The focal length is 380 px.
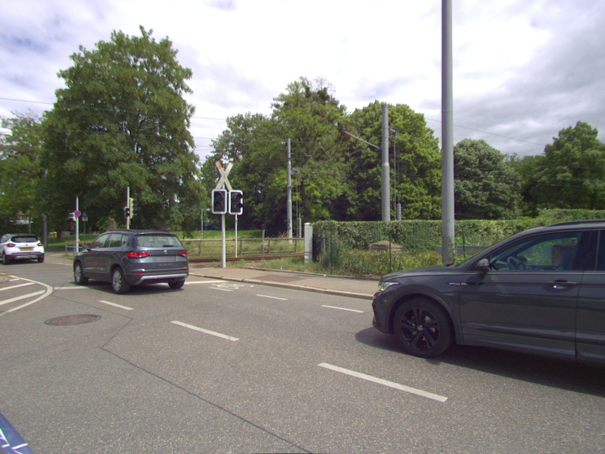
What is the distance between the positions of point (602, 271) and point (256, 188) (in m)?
62.8

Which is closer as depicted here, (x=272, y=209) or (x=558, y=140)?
(x=272, y=209)

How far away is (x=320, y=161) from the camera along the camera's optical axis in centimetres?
3906

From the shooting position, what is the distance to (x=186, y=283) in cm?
980

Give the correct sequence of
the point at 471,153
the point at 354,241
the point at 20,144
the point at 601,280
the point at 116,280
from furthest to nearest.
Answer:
the point at 471,153 → the point at 20,144 → the point at 354,241 → the point at 116,280 → the point at 601,280

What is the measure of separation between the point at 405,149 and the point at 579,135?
40.6 meters

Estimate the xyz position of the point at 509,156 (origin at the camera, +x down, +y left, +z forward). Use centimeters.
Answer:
(-1194, -3617, 6764)

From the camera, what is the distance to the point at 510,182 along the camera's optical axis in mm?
58955

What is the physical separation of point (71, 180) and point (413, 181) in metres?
32.9

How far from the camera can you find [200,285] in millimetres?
11071

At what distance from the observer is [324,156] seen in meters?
38.8

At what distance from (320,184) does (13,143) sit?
35.1 m

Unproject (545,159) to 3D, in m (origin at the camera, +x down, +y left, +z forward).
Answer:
(-11.26, -41.57, 66.43)

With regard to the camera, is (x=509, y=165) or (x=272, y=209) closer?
(x=272, y=209)

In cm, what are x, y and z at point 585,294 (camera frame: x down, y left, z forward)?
(62, -265, 364)

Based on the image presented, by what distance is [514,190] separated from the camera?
59.5m

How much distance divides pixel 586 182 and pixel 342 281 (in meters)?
63.0

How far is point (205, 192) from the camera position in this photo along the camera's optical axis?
104ft

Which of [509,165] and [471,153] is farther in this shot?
[509,165]

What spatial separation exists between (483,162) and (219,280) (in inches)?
2250

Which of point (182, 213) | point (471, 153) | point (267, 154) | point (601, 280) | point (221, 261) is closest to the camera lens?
point (601, 280)

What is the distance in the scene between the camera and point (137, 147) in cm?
3294

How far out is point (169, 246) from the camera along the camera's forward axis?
8.87 m
